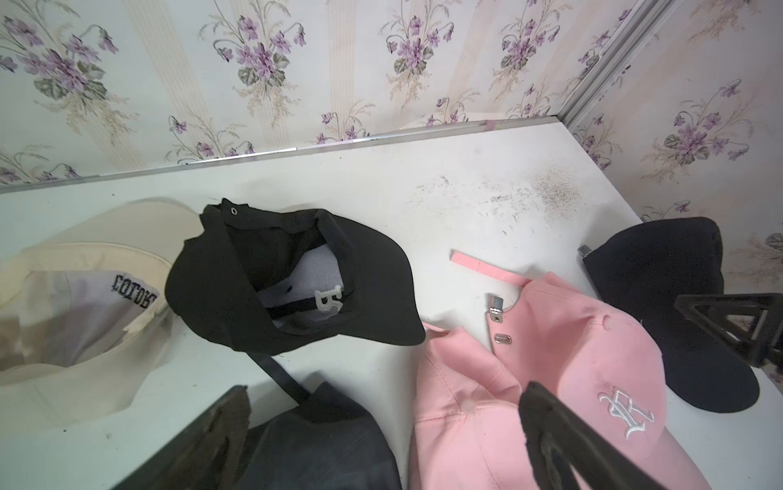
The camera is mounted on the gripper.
[request] Left or right of the gripper: the pink cap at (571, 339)?
[reply] Right.
[request] Report the distance the pink cap lies ahead of the fingertips along the gripper's heading.
[reply] 6.7 inches.
